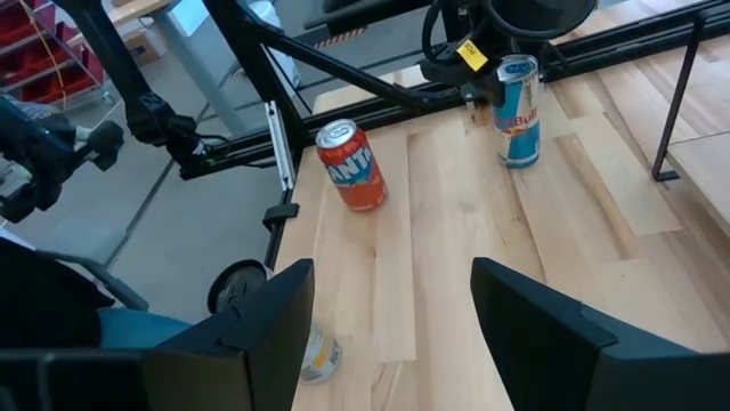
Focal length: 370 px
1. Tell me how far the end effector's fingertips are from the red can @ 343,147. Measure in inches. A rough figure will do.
Roughly 14 in.
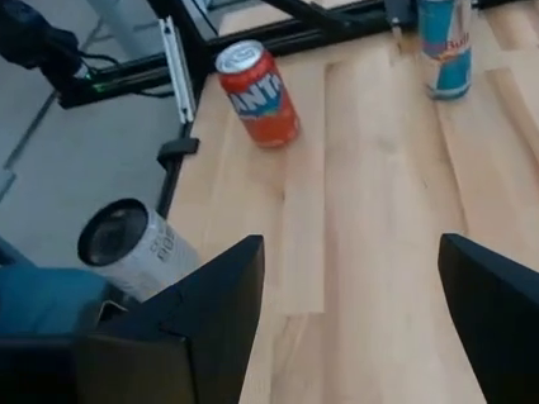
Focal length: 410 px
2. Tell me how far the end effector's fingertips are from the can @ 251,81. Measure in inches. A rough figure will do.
Roughly 14 in.
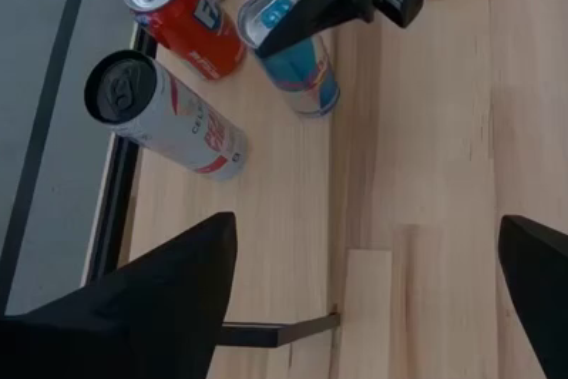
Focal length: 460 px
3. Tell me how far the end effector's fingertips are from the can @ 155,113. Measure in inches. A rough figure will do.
Roughly 10 in.
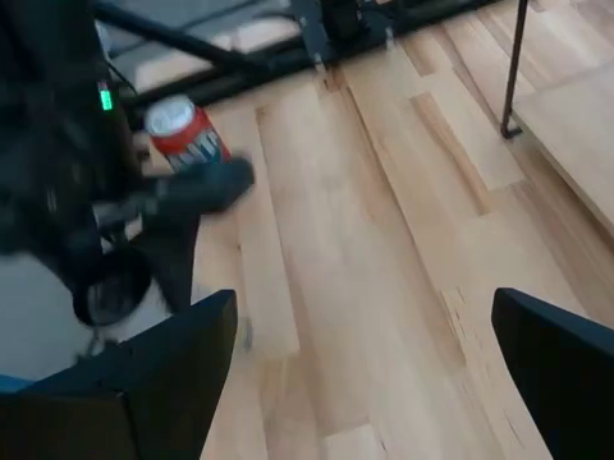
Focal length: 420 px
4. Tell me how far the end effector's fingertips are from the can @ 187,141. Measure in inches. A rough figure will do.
Roughly 15 in.
